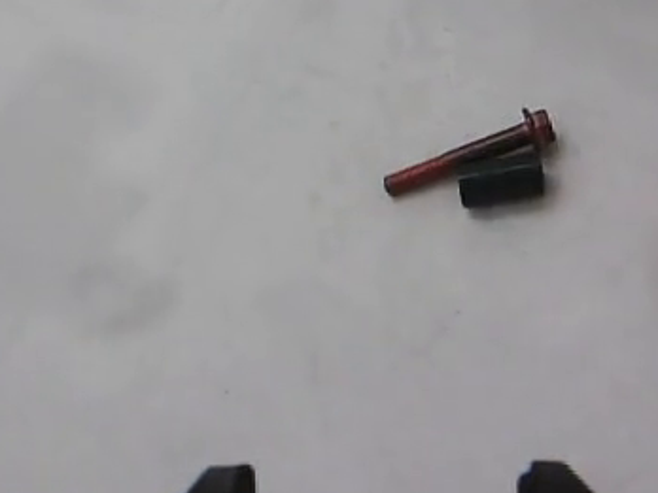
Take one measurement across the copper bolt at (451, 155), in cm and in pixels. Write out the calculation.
Physical span ≈ 7.0 cm
Edge pixels: (386, 177), (551, 124)
Span in the image = √((551 - 386)² + (177 - 124)²) = 173 px
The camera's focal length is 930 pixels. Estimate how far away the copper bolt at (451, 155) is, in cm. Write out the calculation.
Distance from the camera = focal length · physical span / span in the image = 930 · 7.0 / 173 = 37.6 cm
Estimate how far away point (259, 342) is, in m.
0.371
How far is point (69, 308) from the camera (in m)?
0.402
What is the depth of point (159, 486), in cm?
35.1
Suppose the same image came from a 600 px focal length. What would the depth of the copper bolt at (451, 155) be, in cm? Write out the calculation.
Distance from the camera = focal length · physical span / span in the image = 600 · 7.0 / 173 = 24.3 cm
